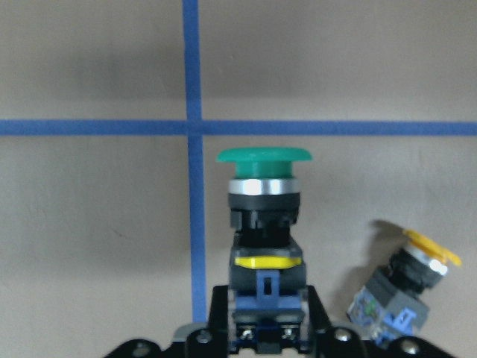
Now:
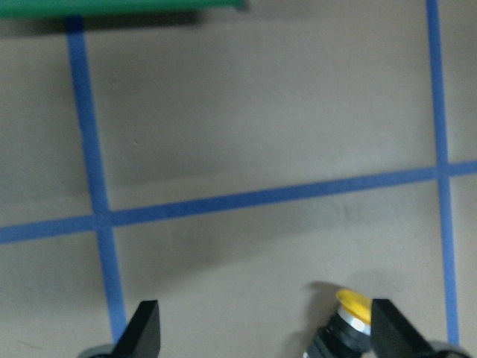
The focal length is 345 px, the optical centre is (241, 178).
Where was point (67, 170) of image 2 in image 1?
[170, 76]
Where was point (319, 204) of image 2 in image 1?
[394, 144]
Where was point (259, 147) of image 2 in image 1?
[345, 80]
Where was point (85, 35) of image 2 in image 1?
out of view
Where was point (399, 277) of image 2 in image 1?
[463, 230]
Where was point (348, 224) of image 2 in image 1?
[420, 168]
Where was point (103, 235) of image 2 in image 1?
[193, 141]
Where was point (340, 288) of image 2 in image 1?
[404, 229]
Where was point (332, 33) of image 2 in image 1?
out of view
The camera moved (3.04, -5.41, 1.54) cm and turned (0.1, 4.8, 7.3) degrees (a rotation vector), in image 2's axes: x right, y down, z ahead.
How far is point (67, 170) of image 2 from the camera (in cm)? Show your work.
Match in image 1: (170, 76)
Lens distortion: small
With the camera's turn undone = (170, 76) rotated by (-0.1, -4.8, -7.3) degrees = (127, 86)
Parallax in y = 86 − 170 = -84 px
Pixels from centre = 86 − 178 = -92 px
Depth = (focal length × move down − pixels from centre × move ahead) / parallax = (345 × (-5.41) − (-92) × 1.54) / (-84) = (-1866.45 − (-141.68)) / (-84) = -1724.77 / (-84) = 20.5 cm
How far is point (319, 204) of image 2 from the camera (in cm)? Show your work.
Match in image 1: (394, 144)
Lens distortion: small
With the camera's turn undone = (394, 144) rotated by (-0.1, -4.8, -7.3) degrees = (355, 129)
Parallax in y = 129 − 204 = -75 px
Pixels from centre = 129 − 178 = -49 px
Depth = (focal length × move down − pixels from centre × move ahead) / parallax = (345 × (-5.41) − (-49) × 1.54) / (-75) = (-1866.45 − (-75.46)) / (-75) = -1790.99 / (-75) = 23.9 cm
